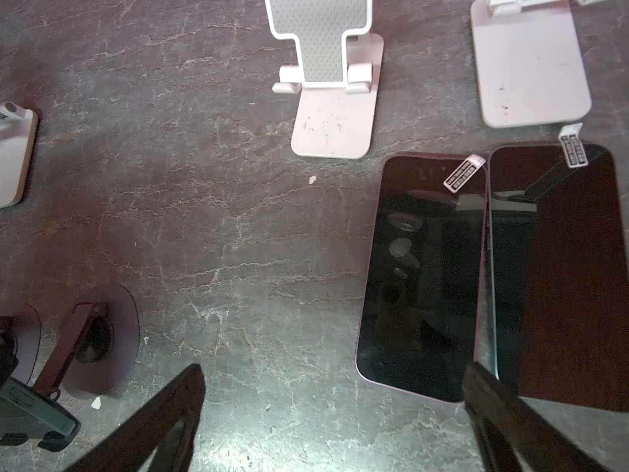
Which of the pale-rimmed phone at [565, 277] or the pink-rimmed phone at [422, 277] could be slid left, as the camera sees it, without getting any closer to the other? the pink-rimmed phone
In the image, which direction should the pale-rimmed phone at [565, 277] be nudged to increase its distance from the pink-rimmed phone at [422, 277], left or right? right
